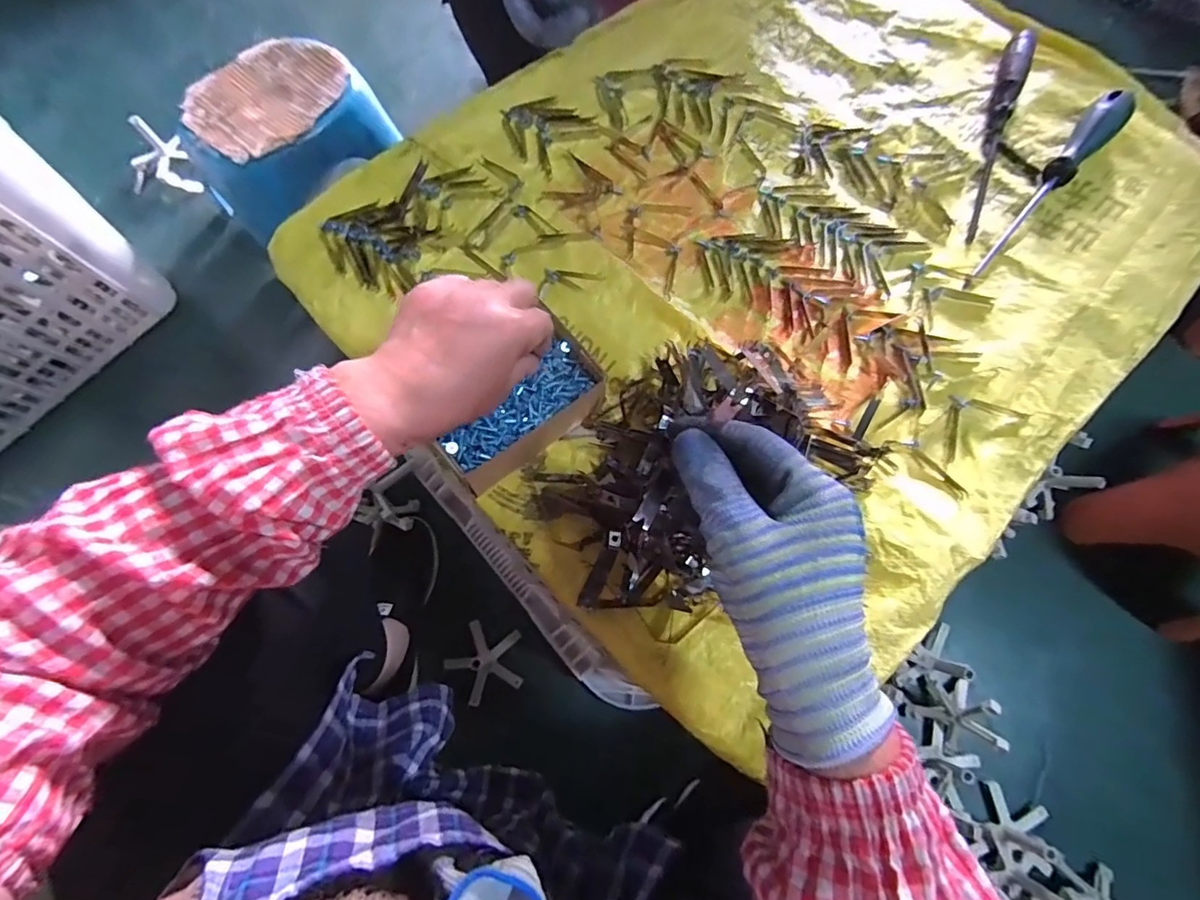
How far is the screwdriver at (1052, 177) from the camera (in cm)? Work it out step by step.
Edges: (1135, 101), (966, 278)
Real size across the line of sight ≈ 21.8 cm
Size in pixels = √((1135 − 966)² + (278 − 101)²) = 245 px
Focal length ≈ 540 px
Depth = focal length × real size / size in pixels = 540 × 21.8 / 245 = 48.0 cm
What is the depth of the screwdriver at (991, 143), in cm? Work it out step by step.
Edges: (1034, 31), (965, 243)
Real size across the line of sight ≈ 21.0 cm
Size in pixels = √((1034 − 965)² + (243 − 31)²) = 223 px
Depth = focal length × real size / size in pixels = 540 × 21.0 / 223 = 50.9 cm
